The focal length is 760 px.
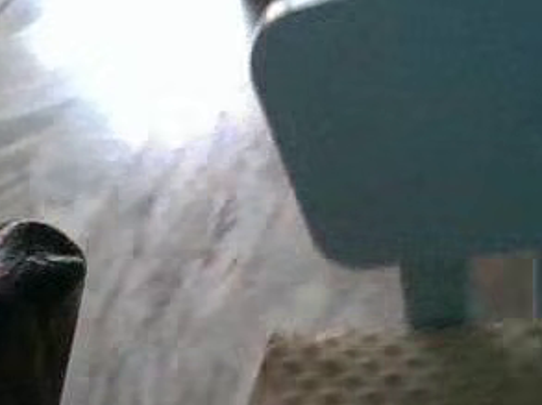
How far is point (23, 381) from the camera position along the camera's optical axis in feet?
0.264

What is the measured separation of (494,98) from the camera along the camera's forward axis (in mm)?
428

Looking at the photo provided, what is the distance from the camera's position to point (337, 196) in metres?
0.468

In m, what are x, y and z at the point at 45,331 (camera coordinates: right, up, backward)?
(-0.026, -0.015, -0.088)

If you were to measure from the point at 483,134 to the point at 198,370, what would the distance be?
674mm

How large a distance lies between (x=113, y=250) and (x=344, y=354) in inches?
30.31

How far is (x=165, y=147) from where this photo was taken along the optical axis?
1375 mm

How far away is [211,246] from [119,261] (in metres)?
0.151

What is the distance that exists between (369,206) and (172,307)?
2.239ft

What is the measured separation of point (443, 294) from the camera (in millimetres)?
513

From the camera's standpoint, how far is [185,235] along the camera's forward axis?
1.206m

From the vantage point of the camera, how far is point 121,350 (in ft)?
3.505

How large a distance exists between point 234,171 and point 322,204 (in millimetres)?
824

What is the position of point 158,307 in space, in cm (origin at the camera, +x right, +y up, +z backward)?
(-16.4, -15.5, -111.0)

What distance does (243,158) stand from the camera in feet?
4.286

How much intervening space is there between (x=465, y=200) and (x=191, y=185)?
85.9cm

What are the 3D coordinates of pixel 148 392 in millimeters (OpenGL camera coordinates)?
(-163, -256, -1011)

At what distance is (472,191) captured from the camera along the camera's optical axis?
0.463 metres
